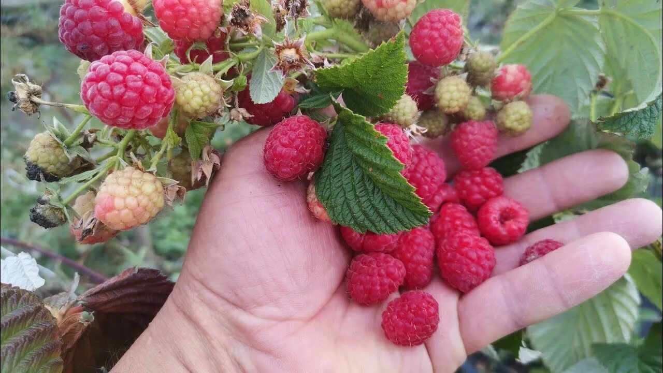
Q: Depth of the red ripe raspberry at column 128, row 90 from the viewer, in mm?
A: Around 203 millimeters.
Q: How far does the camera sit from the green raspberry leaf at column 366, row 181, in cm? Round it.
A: The camera is 24 centimeters from the green raspberry leaf at column 366, row 181.
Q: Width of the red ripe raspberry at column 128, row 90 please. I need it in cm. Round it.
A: Best guess: 2 centimeters.
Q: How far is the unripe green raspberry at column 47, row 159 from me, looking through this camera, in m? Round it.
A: 0.22 meters or so.
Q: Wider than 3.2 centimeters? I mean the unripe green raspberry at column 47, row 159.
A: no
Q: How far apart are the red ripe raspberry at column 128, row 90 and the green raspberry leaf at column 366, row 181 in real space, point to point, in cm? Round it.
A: Estimated: 8 centimeters.
